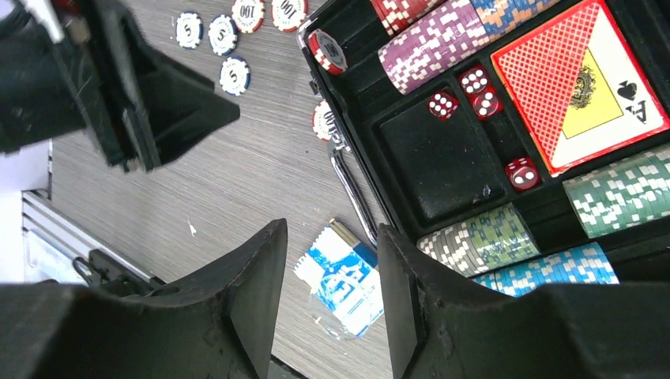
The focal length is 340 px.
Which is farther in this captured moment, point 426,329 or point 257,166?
point 257,166

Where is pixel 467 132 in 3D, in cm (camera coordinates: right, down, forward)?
(10.1, -4.5, 26.4)

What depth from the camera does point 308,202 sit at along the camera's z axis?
1.140ft

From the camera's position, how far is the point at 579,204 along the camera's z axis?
20.7cm

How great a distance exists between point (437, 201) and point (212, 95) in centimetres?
19.2

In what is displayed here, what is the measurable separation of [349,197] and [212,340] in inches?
10.12

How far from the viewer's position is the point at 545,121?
22.3cm

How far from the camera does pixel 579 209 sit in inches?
8.14

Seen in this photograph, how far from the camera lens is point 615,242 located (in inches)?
9.04

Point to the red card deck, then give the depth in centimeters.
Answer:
(581, 83), 21.1 centimeters

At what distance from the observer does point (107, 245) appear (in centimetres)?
52.2

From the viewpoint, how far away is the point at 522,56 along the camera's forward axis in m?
0.22

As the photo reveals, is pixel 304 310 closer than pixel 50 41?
No

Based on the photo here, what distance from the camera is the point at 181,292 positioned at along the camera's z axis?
71 mm

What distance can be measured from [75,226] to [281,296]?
405 mm

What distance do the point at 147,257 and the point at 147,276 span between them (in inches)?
1.22

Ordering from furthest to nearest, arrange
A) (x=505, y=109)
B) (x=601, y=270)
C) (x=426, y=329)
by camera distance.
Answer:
(x=505, y=109) > (x=601, y=270) > (x=426, y=329)

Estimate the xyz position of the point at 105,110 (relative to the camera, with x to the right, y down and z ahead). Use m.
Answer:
(-0.126, -0.044, 0.184)
